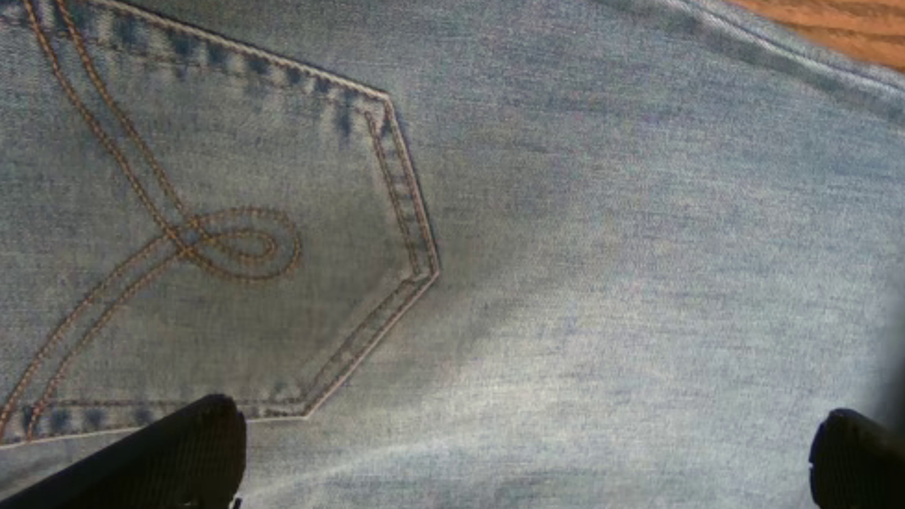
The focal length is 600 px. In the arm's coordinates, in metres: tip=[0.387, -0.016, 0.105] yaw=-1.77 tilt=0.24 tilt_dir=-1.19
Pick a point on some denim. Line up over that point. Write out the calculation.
Denim: pixel (396, 176)
Spot straight below the gripper: (461, 212)
Offset right in the image ≈ -0.020 m
Offset up in the image ≈ 0.013 m
Image right, in the arm's axes = (cos(yaw), sin(yaw)) = (cos(-1.77), sin(-1.77)) = (-0.198, -0.980)
Image up, in the arm's axes = (-sin(yaw), cos(yaw)) = (0.980, -0.198)
Move = offset right * image right + offset up * image up = -0.020 * (-0.198, -0.980) + 0.013 * (0.980, -0.198) = (0.017, 0.017) m
Goal = tip + move = (0.387, -0.016) + (0.017, 0.017) = (0.404, 0.001) m
Distance to move = sqrt(0.017^2 + 0.017^2) = 0.024 m
Already lined up (within 0.02 m)? 0.024 >= 0.02, so no
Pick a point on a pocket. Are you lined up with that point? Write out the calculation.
Pocket: pixel (187, 252)
Spot straight below the gripper: (461, 212)
Offset right in the image ≈ -0.086 m
Offset up in the image ≈ -0.008 m
Image right, in the arm's axes = (cos(yaw), sin(yaw)) = (cos(-1.77), sin(-1.77)) = (-0.198, -0.980)
Image up, in the arm's axes = (-sin(yaw), cos(yaw)) = (0.980, -0.198)
Move = offset right * image right + offset up * image up = -0.086 * (-0.198, -0.980) + (-0.008) * (0.980, -0.198) = (0.009, 0.086) m
Goal = tip + move = (0.387, -0.016) + (0.009, 0.086) = (0.396, 0.070) m
Distance to move = sqrt(0.009^2 + 0.086^2) = 0.086 m
Lined up (within 0.02 m)? 0.086 >= 0.02, so no
